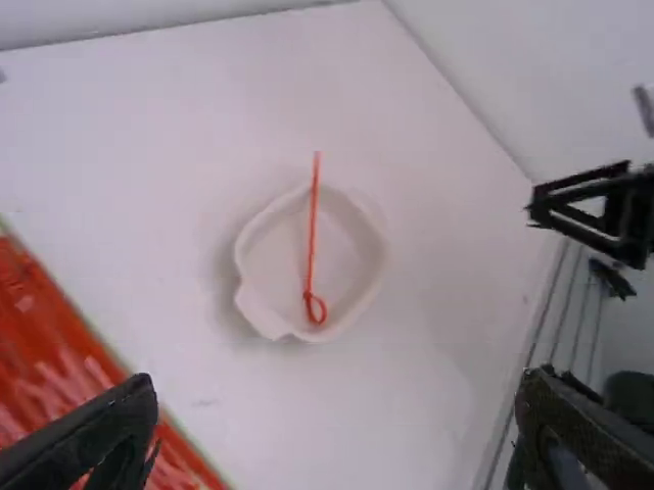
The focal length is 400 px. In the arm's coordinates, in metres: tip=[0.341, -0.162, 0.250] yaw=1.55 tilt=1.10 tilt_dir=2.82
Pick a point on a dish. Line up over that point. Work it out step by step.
Dish: at (258, 309)
Going straight down, the gripper lands at: (154, 465)
Error right in the picture ~ 0.055 m
Error up in the picture ~ 0.126 m
Picture right, in the arm's axes = (cos(yaw), sin(yaw)) = (cos(1.55), sin(1.55)) = (0.021, 1.000)
Picture up, in the arm's axes = (-sin(yaw), cos(yaw)) = (-1.000, 0.021)
Move = error right * picture right + error up * picture up = 0.055 * (0.021, 1.000) + 0.126 * (-1.000, 0.021) = (-0.125, 0.058) m
Goal = tip + move = (0.341, -0.162) + (-0.125, 0.058) = (0.216, -0.104) m
Length of the move = sqrt((-0.125)**2 + 0.058**2) = 0.138 m
Lined up before the move (within 0.02 m)? 0.138 >= 0.02, so no
